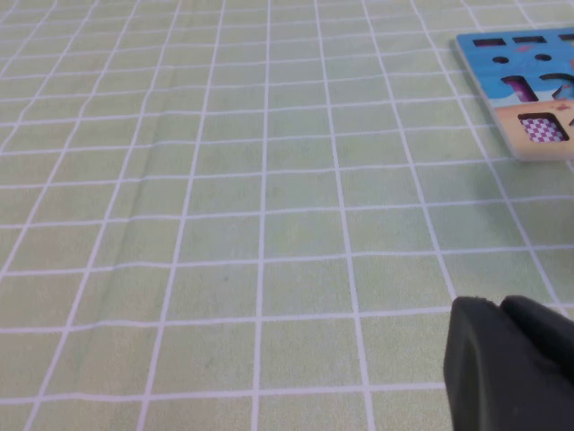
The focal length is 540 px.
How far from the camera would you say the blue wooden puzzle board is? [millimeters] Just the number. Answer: 415
